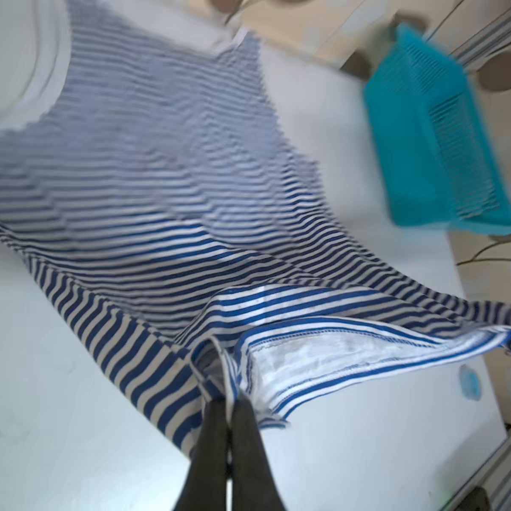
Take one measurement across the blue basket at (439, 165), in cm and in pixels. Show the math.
Real span ≈ 31.5 cm
Edges: (394, 46), (457, 228)
Span in pixels = √((457 - 394)² + (228 - 46)²) = 193 px
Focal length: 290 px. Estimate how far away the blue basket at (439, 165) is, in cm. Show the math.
Distance from the camera = focal length × real span / span in pixels = 290 × 31.5 / 193 = 47.3 cm
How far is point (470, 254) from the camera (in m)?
0.639
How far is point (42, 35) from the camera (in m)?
0.293
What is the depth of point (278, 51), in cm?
48.5
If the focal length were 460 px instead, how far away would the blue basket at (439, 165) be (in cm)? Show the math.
Distance from the camera = focal length × real span / span in pixels = 460 × 31.5 / 193 = 75.1 cm
